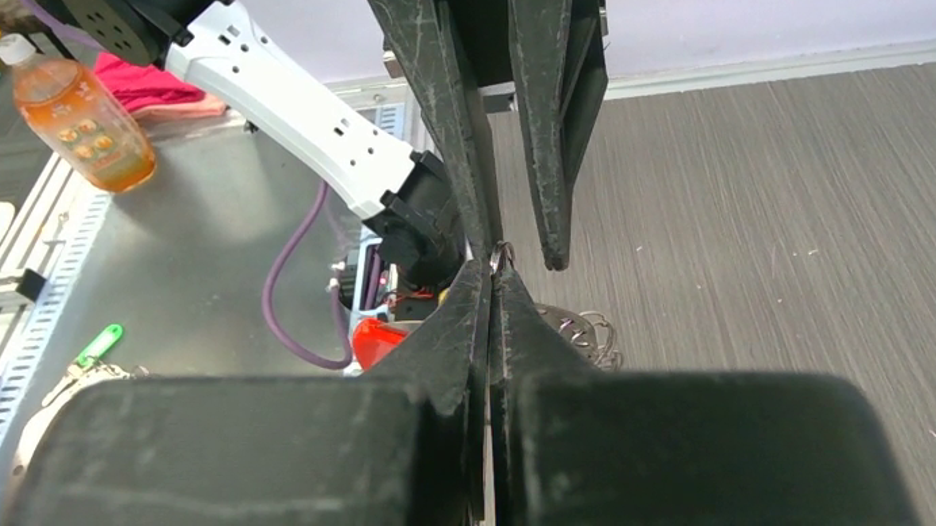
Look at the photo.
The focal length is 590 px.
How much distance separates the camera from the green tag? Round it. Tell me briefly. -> 60 cm or so.
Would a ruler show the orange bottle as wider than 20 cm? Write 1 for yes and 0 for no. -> 0
